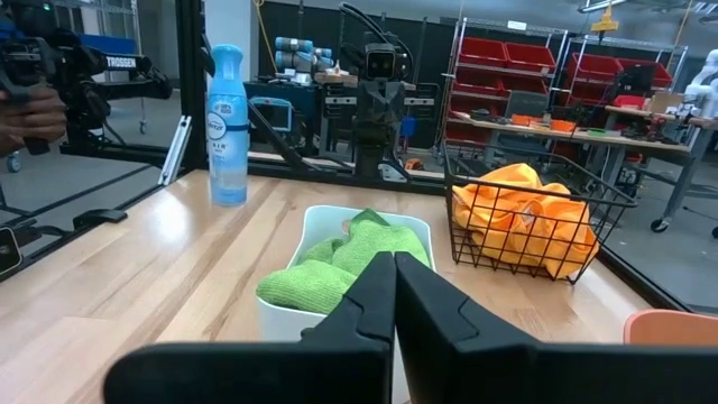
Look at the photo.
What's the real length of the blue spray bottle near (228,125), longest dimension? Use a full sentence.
The true length of the blue spray bottle near (228,125), not its pixel size, is 23.9 centimetres.

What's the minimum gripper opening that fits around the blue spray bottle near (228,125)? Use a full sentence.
The estimated width of the blue spray bottle near (228,125) is 5.9 centimetres.

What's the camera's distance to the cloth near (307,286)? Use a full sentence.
Seen from the camera, the cloth near (307,286) lies at a depth of 25.2 centimetres.

